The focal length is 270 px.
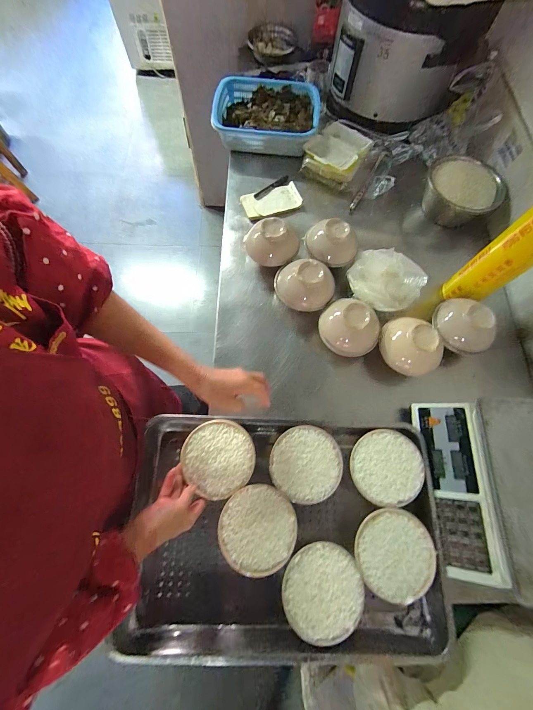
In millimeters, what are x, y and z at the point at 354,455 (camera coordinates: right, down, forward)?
(181, 207, 549)

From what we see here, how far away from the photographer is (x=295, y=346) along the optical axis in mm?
681

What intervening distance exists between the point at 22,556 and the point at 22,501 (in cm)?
3.9

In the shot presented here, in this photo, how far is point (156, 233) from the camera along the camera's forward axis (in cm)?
192.5

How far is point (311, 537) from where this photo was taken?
0.54 metres

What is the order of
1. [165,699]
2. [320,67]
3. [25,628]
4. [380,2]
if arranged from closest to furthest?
[25,628] → [380,2] → [320,67] → [165,699]

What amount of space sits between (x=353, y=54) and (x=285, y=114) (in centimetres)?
24.8

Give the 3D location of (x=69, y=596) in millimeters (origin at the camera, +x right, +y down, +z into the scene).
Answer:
(-173, 212, 234)

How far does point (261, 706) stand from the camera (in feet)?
3.80

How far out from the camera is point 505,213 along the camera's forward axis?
74.9 cm

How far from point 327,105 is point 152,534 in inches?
55.41

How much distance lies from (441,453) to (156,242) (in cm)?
203.3

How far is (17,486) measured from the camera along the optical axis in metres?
0.20

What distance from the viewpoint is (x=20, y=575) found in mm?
196

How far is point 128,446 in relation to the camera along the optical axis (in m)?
0.41

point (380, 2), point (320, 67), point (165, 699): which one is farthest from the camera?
point (165, 699)

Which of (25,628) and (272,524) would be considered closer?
(25,628)

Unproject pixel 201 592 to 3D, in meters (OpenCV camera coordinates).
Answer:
(-0.124, 0.456, 0.513)

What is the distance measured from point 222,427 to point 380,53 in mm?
1147

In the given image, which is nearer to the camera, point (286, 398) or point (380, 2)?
point (286, 398)

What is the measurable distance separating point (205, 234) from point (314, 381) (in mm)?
1654

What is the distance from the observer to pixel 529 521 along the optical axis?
0.48 metres

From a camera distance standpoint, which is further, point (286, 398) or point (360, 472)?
point (286, 398)
